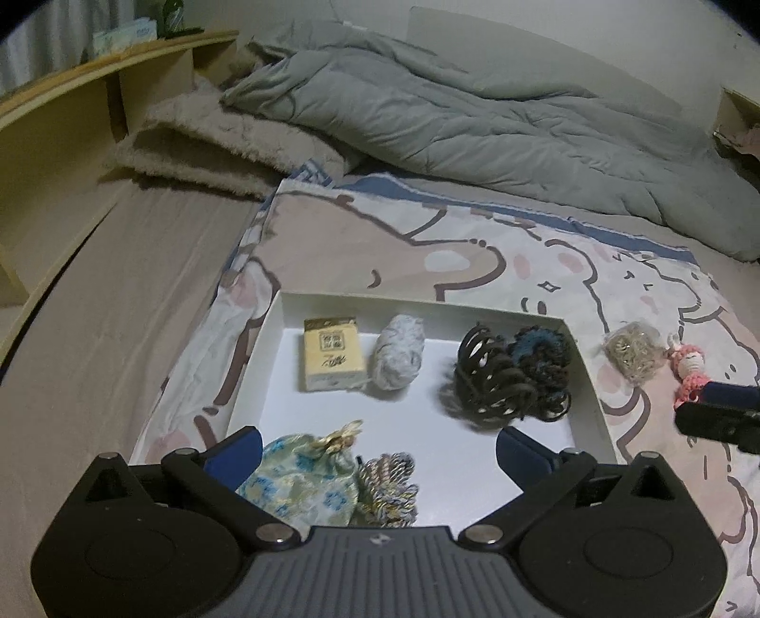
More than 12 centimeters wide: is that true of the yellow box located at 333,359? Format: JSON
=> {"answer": false}
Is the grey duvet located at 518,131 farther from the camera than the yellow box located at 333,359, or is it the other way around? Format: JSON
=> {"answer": "grey duvet"}
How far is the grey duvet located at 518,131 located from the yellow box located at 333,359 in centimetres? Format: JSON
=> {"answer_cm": 74.3}
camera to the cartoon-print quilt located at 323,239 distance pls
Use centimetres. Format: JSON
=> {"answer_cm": 46.7}
